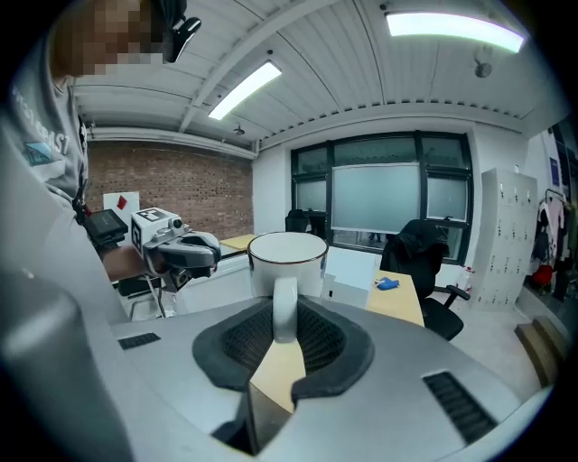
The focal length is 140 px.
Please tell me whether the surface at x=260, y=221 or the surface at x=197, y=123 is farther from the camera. surface at x=260, y=221
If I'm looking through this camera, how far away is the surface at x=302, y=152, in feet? 10.2
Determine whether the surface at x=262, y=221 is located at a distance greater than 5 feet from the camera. Yep.
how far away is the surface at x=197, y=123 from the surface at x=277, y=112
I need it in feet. 5.2
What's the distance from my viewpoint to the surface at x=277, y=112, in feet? 6.7
